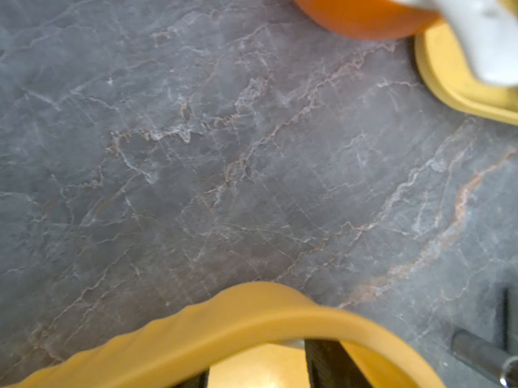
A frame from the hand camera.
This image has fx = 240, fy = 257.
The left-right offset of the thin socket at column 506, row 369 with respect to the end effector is 12 centimeters right.
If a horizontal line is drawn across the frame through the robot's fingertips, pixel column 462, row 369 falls below it.
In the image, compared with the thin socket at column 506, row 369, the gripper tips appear higher.
